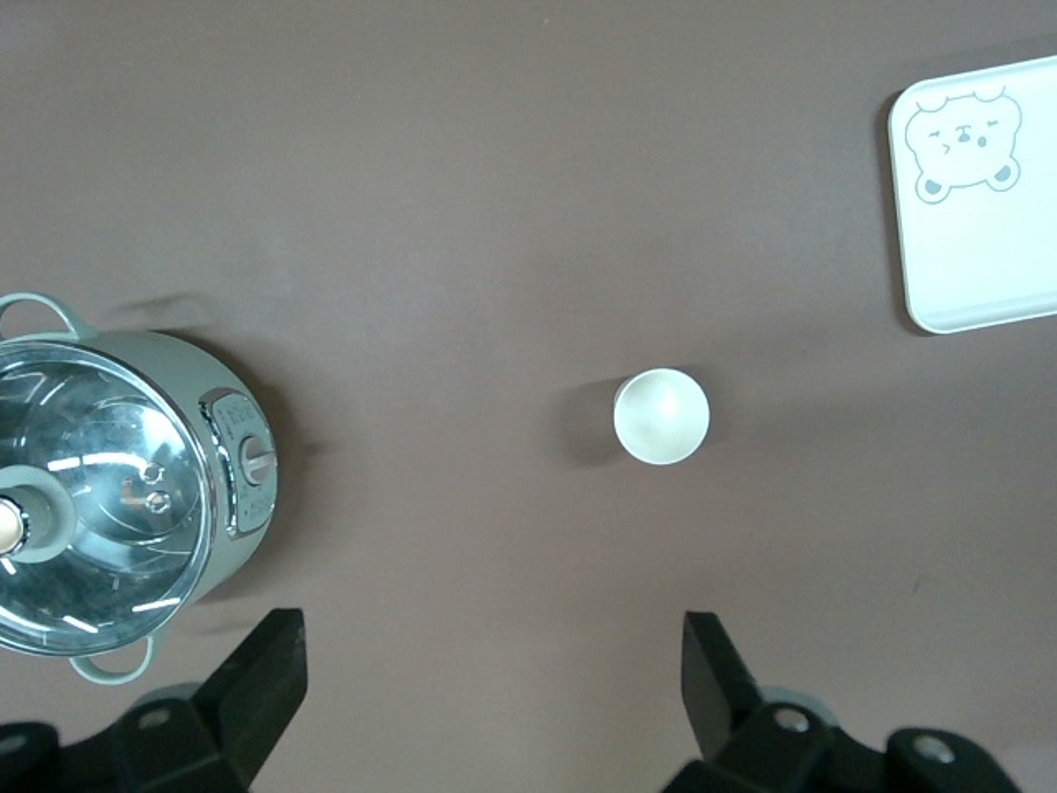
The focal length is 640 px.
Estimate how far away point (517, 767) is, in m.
0.64
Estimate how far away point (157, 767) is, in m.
0.10
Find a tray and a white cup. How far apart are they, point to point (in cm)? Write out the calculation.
Tray: pixel (970, 136), depth ≈ 56.4 cm
White cup: pixel (663, 413), depth ≈ 52.4 cm
Difference in the image plane ≈ 37.4 cm
Depth difference = 56.4 - 52.4 = 4.0 cm
Total distance = √(difference in the image plane² + depth difference²) = √(37.4² + 4.0²) = 37.6 cm
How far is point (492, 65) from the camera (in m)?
0.56
